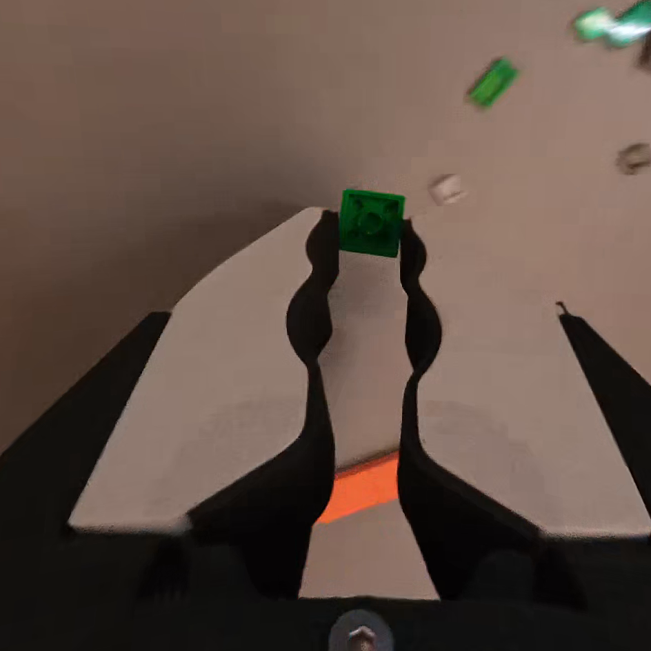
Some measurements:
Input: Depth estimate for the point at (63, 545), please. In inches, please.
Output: 2.6in
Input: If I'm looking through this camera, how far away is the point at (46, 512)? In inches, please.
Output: 2.7in
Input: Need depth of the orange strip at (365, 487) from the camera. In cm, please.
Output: 21.1cm
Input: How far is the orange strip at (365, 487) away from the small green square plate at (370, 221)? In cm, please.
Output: 11.1cm
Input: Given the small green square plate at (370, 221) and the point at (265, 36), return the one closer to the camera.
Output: the small green square plate at (370, 221)
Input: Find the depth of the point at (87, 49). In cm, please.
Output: 16.5cm
